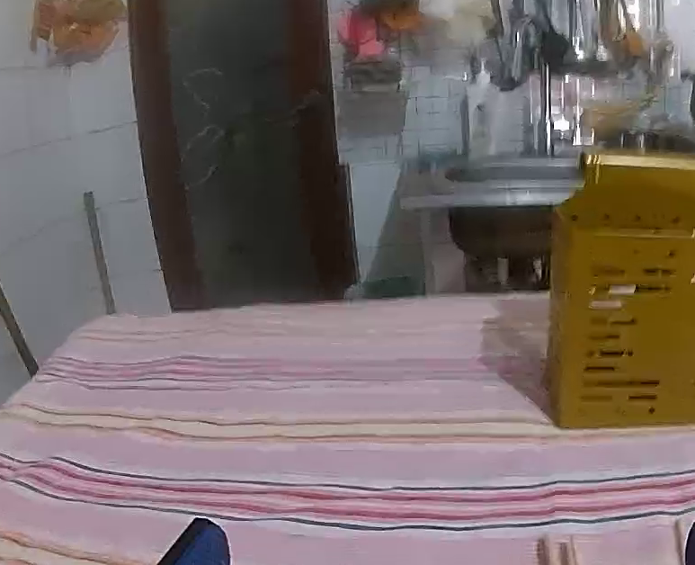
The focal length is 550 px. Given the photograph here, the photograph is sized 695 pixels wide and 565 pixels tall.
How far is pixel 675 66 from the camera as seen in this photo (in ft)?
4.453

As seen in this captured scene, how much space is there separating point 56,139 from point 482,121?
1.304 m

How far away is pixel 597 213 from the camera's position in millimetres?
347

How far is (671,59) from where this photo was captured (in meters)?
1.339

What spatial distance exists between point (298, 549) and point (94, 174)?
176.6cm

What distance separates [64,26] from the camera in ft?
4.687

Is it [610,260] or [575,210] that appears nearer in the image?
[610,260]

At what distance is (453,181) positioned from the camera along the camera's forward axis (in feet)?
3.859

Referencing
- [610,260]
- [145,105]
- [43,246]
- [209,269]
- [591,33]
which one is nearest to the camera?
[610,260]

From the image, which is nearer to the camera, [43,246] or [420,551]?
[420,551]

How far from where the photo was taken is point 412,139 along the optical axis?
1.575 m

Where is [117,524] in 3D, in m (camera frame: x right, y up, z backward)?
(-0.138, -0.130, -0.279)

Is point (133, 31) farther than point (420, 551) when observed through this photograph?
Yes

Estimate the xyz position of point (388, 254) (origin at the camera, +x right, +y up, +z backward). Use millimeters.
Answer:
(124, 87, -1694)

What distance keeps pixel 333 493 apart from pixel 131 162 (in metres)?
1.664

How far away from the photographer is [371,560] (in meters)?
0.241

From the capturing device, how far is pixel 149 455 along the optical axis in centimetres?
34.1

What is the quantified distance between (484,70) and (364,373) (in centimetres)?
126.7

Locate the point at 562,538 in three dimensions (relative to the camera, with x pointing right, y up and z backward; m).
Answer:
(0.102, -0.123, -0.233)

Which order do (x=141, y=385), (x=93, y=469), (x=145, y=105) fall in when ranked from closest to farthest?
(x=93, y=469), (x=141, y=385), (x=145, y=105)

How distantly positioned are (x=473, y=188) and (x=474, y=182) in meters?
0.078

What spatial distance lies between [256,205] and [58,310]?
27.51 inches

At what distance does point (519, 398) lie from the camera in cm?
35.6
